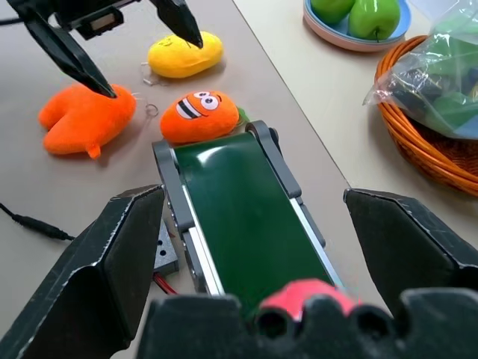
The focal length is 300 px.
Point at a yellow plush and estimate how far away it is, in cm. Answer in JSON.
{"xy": [185, 54], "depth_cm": 38.5}
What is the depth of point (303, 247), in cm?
23.9
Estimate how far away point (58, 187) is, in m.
0.303
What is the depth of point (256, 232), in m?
0.241
